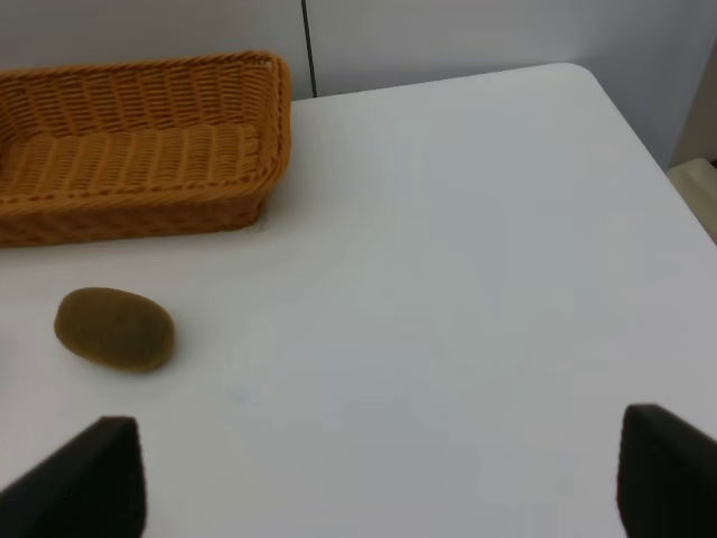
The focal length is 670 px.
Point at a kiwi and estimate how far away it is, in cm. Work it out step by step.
Pixel: (118, 330)
Edge pixels: (57, 312), (172, 345)
Span in pixels = √((172 − 57)² + (345 − 312)²) = 120 px
Real span ≈ 7.5 cm
Distance from the camera = focal length × real span / span in pixels = 670 × 7.5 / 120 = 41.9 cm
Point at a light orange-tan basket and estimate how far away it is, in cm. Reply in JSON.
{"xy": [163, 146], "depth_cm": 62.9}
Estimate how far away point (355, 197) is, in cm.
56.9
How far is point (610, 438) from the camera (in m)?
0.399
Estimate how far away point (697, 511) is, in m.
0.094
